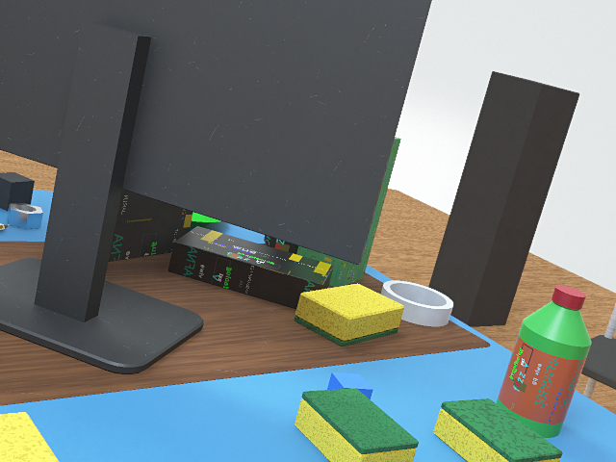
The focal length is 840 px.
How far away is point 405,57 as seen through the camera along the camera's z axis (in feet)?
2.251

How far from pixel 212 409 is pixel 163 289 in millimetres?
270

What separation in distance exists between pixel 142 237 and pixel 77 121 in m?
0.294

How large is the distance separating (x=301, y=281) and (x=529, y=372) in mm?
293

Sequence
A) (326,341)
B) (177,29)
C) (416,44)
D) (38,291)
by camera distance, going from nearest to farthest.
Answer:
1. (416,44)
2. (177,29)
3. (38,291)
4. (326,341)

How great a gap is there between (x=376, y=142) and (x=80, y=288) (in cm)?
30.8

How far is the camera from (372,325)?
94.6 cm

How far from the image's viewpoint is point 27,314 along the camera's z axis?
776 mm

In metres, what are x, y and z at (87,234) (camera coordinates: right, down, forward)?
(-0.203, 0.003, 0.771)

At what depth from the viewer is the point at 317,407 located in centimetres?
68.8

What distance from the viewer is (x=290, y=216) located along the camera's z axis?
2.425ft

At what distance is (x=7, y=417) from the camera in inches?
22.37

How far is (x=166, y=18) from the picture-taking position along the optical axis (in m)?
0.740

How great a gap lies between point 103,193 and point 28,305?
13.6cm

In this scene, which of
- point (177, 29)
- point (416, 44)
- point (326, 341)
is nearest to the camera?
point (416, 44)

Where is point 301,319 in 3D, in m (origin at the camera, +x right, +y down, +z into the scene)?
(-0.007, 0.099, 0.948)

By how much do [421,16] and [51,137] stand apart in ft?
1.192

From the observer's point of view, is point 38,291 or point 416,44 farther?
point 38,291

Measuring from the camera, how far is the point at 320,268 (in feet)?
3.412

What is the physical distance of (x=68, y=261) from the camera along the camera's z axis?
0.781 metres

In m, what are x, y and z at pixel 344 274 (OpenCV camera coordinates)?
(0.048, 0.058, 1.108)

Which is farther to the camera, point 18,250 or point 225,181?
point 18,250
